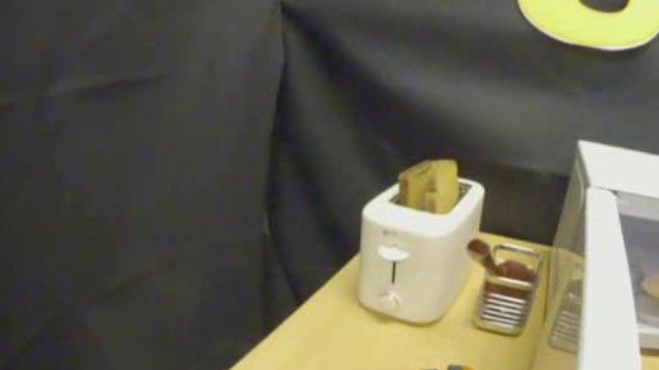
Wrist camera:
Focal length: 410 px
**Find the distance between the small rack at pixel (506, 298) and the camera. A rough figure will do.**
48 centimetres.

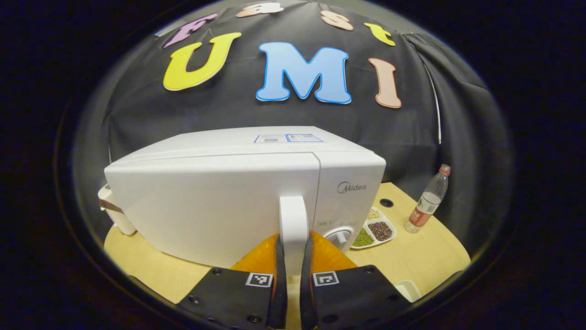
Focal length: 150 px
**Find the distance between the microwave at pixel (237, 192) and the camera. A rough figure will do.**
12 centimetres.

